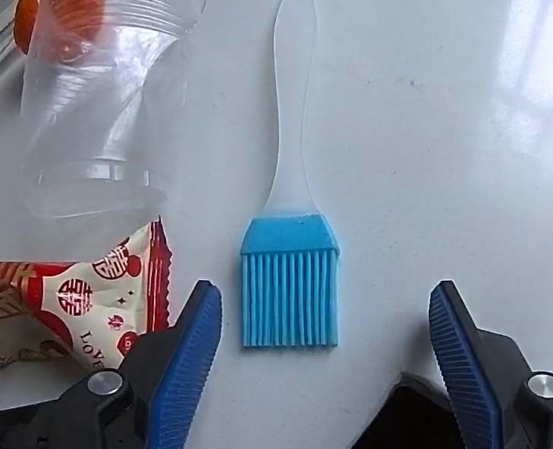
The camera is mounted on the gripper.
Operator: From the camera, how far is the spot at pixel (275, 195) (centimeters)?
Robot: 15.1
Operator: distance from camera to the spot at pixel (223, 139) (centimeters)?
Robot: 16.5
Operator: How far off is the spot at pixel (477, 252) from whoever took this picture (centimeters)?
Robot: 12.9
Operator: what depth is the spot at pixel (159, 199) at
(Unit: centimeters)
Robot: 16.0
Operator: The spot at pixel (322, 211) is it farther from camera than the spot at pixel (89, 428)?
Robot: yes
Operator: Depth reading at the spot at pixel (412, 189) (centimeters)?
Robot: 14.2
